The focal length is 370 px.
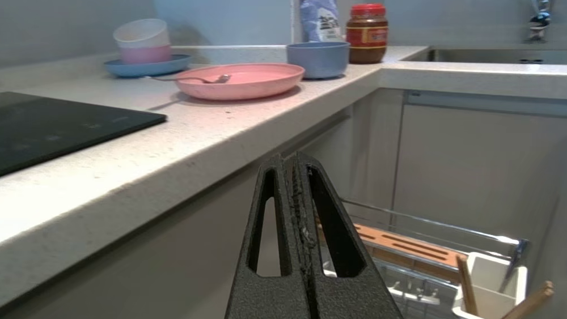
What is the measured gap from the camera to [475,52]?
1058mm

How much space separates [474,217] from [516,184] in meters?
0.104

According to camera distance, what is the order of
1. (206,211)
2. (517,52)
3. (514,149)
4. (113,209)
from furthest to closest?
1. (517,52)
2. (514,149)
3. (206,211)
4. (113,209)

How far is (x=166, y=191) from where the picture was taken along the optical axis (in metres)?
0.315

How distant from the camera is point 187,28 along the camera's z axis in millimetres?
948

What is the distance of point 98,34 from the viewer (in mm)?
868

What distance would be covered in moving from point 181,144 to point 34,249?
16.9cm

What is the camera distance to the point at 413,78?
2.401 feet

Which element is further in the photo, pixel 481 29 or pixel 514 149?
pixel 481 29

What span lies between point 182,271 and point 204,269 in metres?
0.037

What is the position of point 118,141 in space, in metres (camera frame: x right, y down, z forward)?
(-0.170, -0.018, 0.365)

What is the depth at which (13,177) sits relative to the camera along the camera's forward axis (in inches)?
11.23

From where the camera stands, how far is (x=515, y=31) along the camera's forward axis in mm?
1095

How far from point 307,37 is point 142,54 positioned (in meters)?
0.358

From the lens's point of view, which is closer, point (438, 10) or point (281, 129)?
point (281, 129)

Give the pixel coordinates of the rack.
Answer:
(434, 227)

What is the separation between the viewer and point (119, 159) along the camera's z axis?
32.2cm

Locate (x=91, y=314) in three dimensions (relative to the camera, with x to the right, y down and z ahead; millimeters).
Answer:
(-161, 130, 288)
